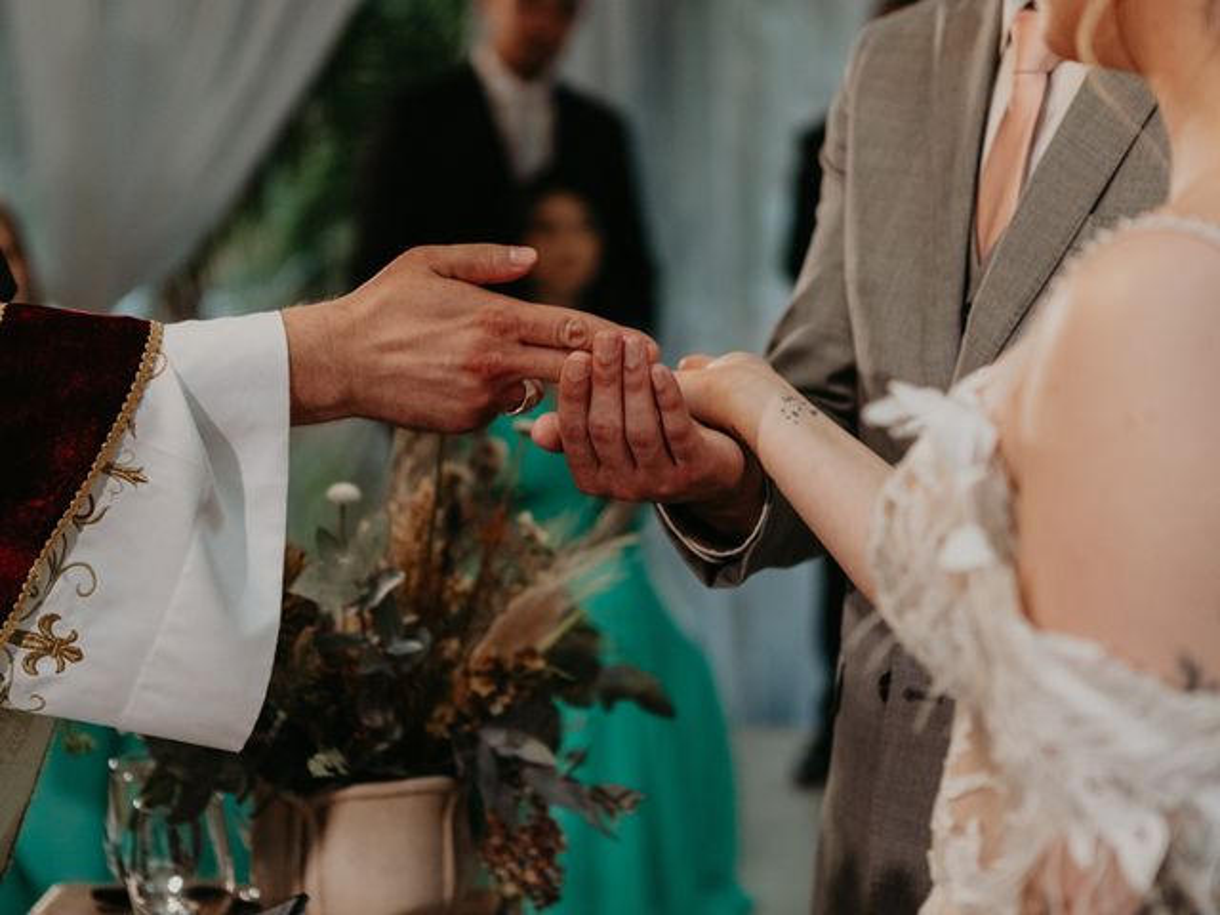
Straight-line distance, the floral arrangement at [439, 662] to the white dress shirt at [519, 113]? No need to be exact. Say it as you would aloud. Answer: two hundred ninety-five centimetres
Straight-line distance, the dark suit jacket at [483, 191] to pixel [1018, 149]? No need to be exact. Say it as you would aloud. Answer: two hundred sixty-six centimetres
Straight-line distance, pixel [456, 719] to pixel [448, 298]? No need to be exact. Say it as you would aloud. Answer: thirty centimetres
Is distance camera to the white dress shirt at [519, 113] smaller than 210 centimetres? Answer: no
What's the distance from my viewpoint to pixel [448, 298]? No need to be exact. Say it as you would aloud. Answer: one hundred ninety-eight centimetres
